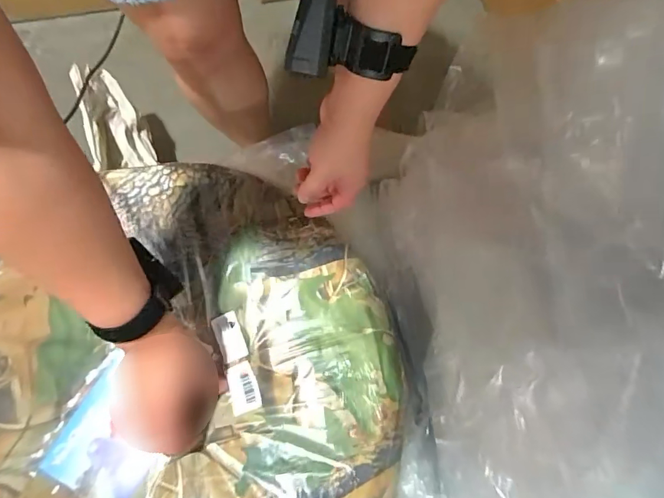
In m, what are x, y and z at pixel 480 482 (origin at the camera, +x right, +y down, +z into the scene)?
(0.125, 0.197, 0.373)

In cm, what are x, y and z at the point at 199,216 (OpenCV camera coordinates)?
(-15.4, -3.8, 51.3)

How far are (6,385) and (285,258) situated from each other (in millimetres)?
316

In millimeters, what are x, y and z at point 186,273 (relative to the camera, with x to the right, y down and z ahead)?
(-163, 27, 493)

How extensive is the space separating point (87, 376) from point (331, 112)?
370 millimetres

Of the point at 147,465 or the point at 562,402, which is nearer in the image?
the point at 562,402

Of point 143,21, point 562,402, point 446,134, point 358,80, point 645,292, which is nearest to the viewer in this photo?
point 645,292

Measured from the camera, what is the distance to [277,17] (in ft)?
3.76

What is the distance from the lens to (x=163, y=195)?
52.4 cm

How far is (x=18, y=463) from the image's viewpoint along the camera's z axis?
0.43 metres

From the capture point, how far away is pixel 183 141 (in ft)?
3.57

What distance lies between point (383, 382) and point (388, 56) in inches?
11.87

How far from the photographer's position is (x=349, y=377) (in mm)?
444

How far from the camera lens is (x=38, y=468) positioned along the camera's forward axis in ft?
1.40

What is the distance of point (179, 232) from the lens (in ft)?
1.67

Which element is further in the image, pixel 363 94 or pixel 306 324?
pixel 306 324

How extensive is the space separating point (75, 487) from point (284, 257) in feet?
0.98

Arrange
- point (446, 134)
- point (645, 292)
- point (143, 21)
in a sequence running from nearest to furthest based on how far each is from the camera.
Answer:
point (645, 292) < point (446, 134) < point (143, 21)

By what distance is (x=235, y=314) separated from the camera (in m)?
0.47

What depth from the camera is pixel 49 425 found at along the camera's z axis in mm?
441

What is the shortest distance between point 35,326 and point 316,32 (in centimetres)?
41.6

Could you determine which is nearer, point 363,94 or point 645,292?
point 645,292

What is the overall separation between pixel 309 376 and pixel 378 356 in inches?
2.87
